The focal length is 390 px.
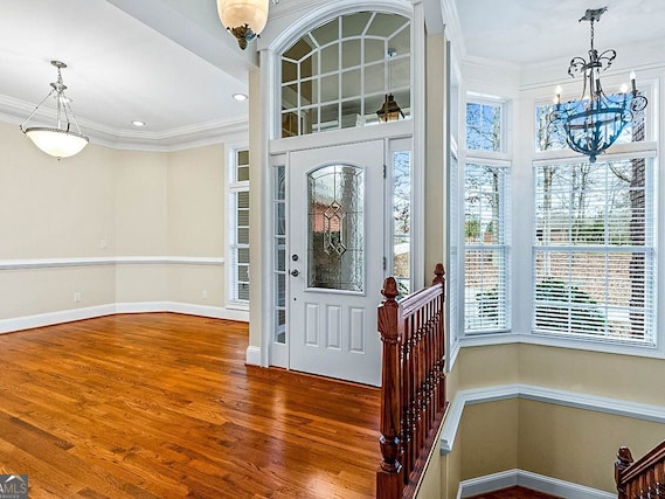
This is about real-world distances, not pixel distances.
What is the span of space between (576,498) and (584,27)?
4.24 metres

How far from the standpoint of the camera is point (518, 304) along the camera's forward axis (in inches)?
157

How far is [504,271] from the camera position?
3991 mm

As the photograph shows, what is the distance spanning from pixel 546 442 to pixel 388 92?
11.9 ft

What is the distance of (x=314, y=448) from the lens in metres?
2.25

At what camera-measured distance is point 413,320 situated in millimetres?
1963

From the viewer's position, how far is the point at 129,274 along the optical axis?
630 cm

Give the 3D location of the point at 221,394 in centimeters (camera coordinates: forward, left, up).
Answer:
(299, 85, -111)

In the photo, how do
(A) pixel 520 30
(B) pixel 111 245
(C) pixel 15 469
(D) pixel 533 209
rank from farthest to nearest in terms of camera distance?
(B) pixel 111 245 > (D) pixel 533 209 > (A) pixel 520 30 > (C) pixel 15 469

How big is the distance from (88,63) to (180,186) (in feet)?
8.46

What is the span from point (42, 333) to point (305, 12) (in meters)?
4.86

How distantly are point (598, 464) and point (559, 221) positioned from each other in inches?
91.1

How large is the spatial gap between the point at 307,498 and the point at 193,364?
7.42 feet

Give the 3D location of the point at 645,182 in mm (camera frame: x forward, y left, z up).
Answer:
(3577, -2824, 601)

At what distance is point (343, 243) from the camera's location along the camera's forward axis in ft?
11.0

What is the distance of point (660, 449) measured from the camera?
1.87m

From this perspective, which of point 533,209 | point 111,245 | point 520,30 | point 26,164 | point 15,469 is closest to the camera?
point 15,469

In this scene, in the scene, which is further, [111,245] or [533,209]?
[111,245]

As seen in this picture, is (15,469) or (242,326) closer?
(15,469)

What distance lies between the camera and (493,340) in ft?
12.8

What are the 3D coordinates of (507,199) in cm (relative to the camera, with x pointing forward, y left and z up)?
(399, -177, 51)

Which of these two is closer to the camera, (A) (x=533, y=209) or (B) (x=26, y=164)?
(A) (x=533, y=209)

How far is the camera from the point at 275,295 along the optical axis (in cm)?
367
